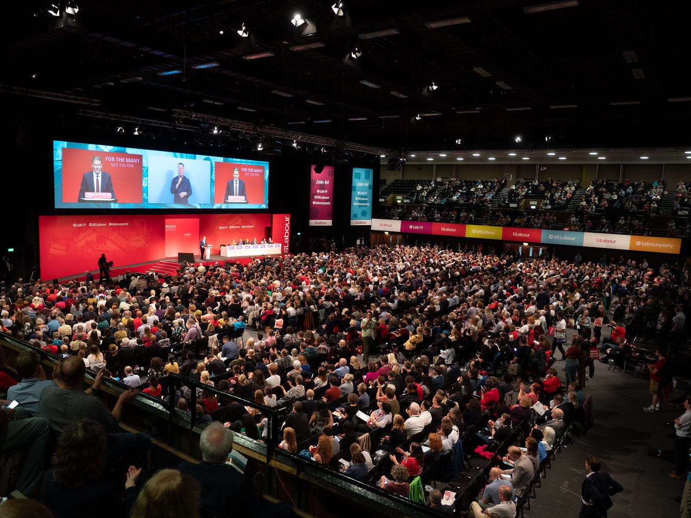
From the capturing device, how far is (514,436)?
6.78 m

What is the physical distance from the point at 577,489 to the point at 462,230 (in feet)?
78.2

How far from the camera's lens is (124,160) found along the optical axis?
17.6 meters

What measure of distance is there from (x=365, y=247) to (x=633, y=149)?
1309 cm

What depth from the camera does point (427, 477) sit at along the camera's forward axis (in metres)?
5.57

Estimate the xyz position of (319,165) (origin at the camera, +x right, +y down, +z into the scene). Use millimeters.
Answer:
(-1361, -4606, 24449)

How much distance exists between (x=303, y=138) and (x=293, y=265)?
218 inches

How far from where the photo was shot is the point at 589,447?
7838 millimetres

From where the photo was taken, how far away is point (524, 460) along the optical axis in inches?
220

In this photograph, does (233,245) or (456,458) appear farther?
(233,245)

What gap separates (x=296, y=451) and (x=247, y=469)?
2006mm

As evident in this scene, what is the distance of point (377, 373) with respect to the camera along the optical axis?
8224 mm

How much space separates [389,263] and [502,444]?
48.5 feet

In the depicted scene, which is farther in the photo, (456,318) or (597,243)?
(597,243)

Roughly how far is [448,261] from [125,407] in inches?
759

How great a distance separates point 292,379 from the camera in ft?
23.3

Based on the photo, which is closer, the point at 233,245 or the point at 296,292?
the point at 296,292

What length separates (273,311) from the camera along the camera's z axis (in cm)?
1182

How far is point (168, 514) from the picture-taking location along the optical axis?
168cm

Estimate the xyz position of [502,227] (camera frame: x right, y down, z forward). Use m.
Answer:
(8.58, -1.72, 28.41)

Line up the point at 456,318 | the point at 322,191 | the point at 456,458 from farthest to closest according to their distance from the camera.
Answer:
the point at 322,191 → the point at 456,318 → the point at 456,458

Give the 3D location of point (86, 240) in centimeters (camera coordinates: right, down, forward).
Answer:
(-971, -72, 1773)

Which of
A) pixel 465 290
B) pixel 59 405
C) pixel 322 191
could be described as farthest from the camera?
pixel 322 191
